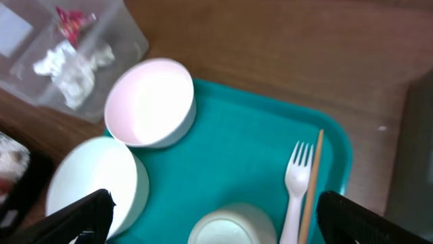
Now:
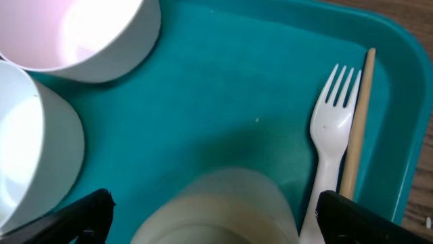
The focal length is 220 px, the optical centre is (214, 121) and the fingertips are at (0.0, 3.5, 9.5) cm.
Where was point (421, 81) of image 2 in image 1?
[345, 151]
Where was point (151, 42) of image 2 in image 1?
[190, 124]
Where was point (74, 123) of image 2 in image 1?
[143, 171]
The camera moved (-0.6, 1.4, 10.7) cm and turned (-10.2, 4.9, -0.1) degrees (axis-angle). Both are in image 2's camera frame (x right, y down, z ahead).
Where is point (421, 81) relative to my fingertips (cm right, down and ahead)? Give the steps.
Same point in image 1: (345, 151)
Lens distortion: small
Without the rotation = (345, 151) rotated by (10.2, -4.9, 0.1) degrees = (320, 111)
Shift in x = 320 - 421 = -101 px
Pixels from centre = 320 - 214 = 106 px
Depth = (focal length * move right - pixels from centre * move ahead) / shift = (220 * (-0.6) - 106 * 10.7) / (-101) = (-132 - 1134.2) / (-101) = -1266.2 / (-101) = 12.5 cm
Right of the camera = (x - centre x) * depth / focal length = (421 - 214) * 12.5 / 220 = 11.8 cm
Down from the camera = (y - centre y) * depth / focal length = (81 - 121) * 12.5 / 220 = -2.3 cm
Offset = (right, down, depth) - fingertips = (11.8, -2.3, 12.5) - (0.0, 3.5, 9.5) = (11.8, -5.8, 3.0) cm
Between the fingers? no
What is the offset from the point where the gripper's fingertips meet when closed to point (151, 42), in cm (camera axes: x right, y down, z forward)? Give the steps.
Same point in image 1: (190, 124)
Lens distortion: small
Without the rotation = (190, 124) rotated by (10.2, -4.9, 0.1) degrees = (170, 84)
Shift in y = 84 - 42 = 42 px
Pixels from centre = 84 - 121 = -37 px
Depth = (focal length * move down - pixels from centre * move ahead) / shift = (220 * 1.4 - (-37) * 10.7) / 42 = (308 - (-395.9)) / 42 = 703.9 / 42 = 16.8 cm
Right of the camera = (x - centre x) * depth / focal length = (151 - 214) * 16.8 / 220 = -4.8 cm
Down from the camera = (y - centre y) * depth / focal length = (42 - 121) * 16.8 / 220 = -6.0 cm
Offset = (right, down, depth) - fingertips = (-4.8, -6.0, 16.8) - (0.0, 3.5, 9.5) = (-4.8, -9.5, 7.3) cm
Between the fingers? no
